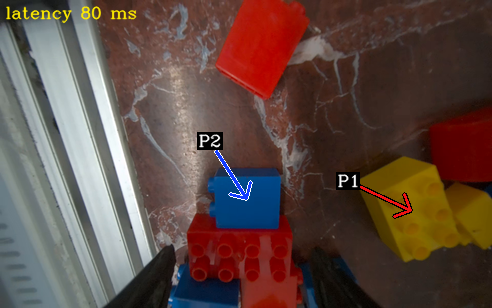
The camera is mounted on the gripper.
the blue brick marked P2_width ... 39 millimetres
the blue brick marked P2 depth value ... 102 millimetres
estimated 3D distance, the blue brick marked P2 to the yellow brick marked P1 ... 91 millimetres
